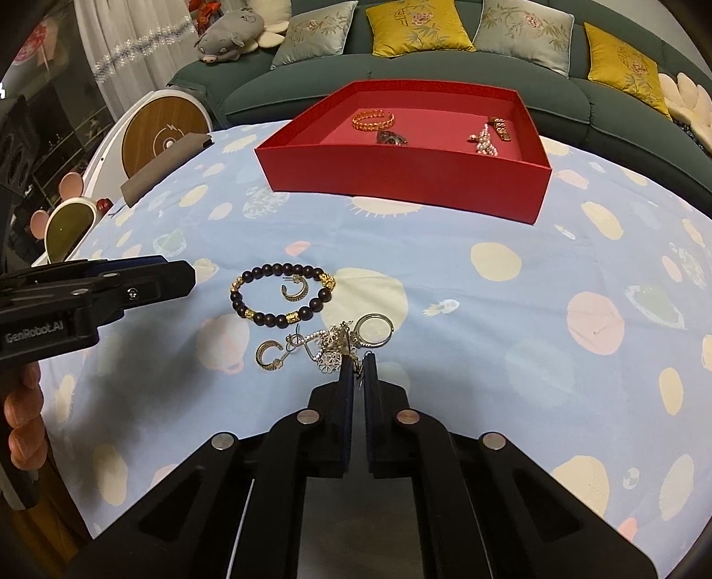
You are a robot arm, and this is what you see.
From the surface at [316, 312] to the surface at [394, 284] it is 5 centimetres.
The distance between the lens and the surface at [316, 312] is 16 centimetres.
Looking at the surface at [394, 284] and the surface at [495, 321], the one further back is the surface at [394, 284].
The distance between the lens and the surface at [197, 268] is 21 centimetres.
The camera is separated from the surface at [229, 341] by 16 centimetres.
